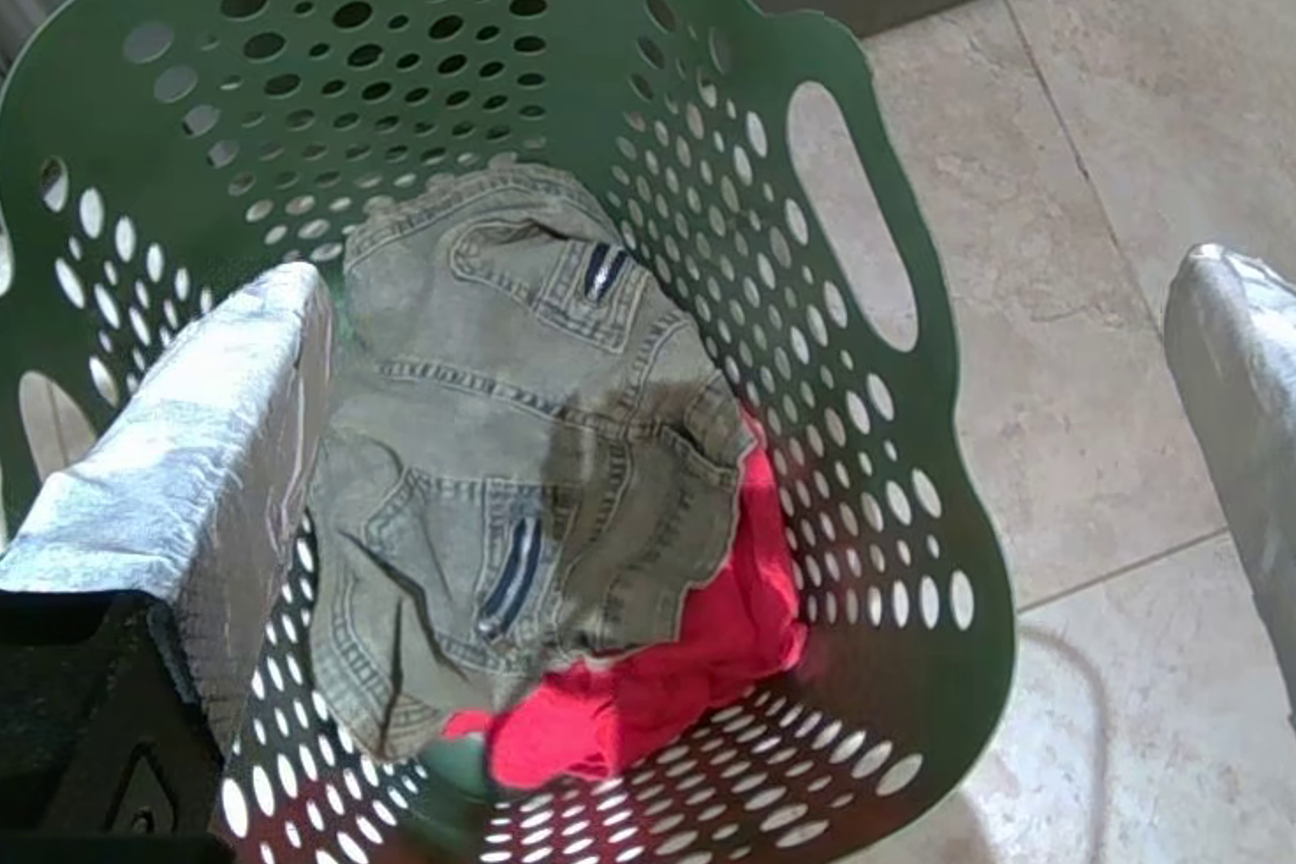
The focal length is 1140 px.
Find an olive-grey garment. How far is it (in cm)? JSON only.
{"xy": [525, 479], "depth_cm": 60.5}
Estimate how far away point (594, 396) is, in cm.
60.5
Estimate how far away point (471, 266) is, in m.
0.61
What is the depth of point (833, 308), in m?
0.45
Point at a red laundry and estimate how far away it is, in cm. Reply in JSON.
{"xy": [611, 711], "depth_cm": 58.0}
